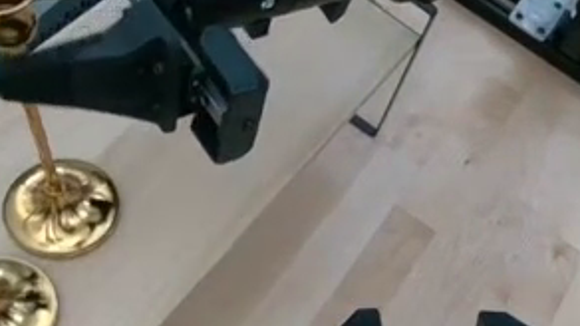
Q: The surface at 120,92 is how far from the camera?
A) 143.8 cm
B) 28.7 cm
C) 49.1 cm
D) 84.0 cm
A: B)
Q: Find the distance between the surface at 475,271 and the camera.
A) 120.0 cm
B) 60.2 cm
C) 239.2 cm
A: B)
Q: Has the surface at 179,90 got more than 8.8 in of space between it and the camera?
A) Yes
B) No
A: A)
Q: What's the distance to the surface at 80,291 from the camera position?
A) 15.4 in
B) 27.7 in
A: A)
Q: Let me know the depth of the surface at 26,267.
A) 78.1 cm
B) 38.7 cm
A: B)
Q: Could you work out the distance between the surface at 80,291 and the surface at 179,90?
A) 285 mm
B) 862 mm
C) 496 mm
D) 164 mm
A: D)
